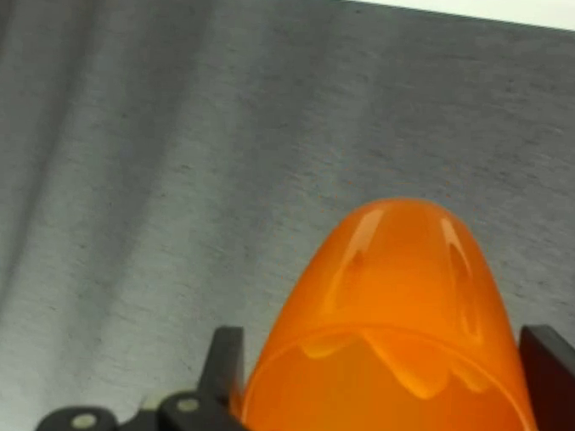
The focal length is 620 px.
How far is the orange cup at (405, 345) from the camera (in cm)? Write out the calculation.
Physical size ≈ 6.0 cm
Edge pixels: (264, 347), (515, 345)
Size in the image = √((515 - 264)² + (347 - 345)²) = 251 px
Distance = focal length × physical size / size in the image = 620 × 6.0 / 251 = 14.8 cm
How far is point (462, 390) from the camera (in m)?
0.175
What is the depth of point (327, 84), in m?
1.093
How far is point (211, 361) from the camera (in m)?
0.139
